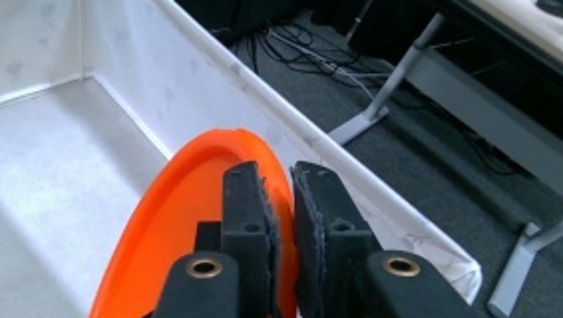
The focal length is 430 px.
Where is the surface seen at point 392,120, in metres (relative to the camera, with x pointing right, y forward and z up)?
(0.476, 1.923, 0.166)

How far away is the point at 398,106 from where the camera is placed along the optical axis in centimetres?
200.4

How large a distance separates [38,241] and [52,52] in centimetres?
22.5

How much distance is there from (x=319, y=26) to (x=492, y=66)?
0.91 meters

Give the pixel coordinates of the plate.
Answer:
(160,235)

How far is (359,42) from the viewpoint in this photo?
213.9 centimetres

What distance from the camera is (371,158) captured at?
171.5 centimetres

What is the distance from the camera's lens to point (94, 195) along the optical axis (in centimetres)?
44.5

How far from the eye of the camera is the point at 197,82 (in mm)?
432

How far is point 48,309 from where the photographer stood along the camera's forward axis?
0.36 meters

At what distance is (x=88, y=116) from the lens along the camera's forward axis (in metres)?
0.51

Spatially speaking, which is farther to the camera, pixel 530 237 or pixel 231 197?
pixel 530 237

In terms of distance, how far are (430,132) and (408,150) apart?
0.678ft

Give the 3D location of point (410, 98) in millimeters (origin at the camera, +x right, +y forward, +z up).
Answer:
(597, 2085, 282)

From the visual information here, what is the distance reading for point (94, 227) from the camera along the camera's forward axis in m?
0.42

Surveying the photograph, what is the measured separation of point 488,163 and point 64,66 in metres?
1.86

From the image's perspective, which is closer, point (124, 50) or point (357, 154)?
point (124, 50)
